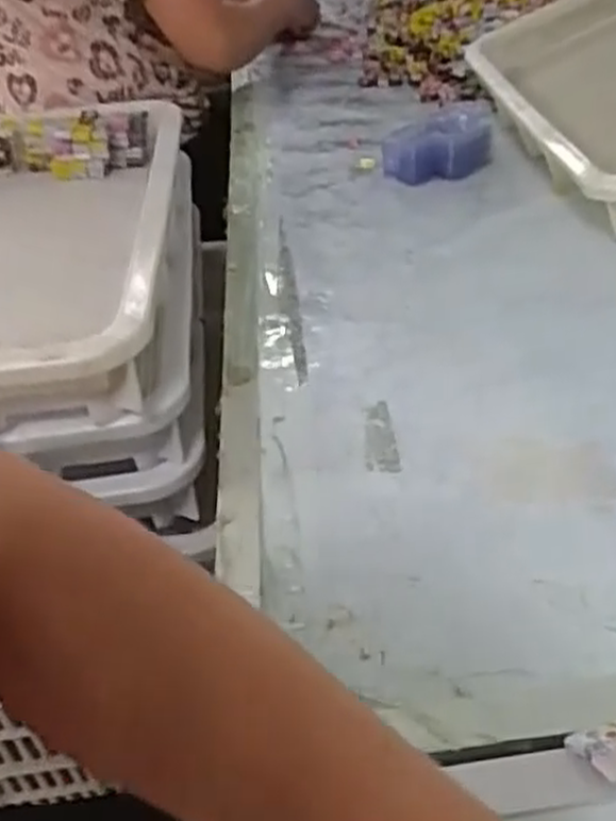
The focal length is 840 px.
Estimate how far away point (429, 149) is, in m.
0.854
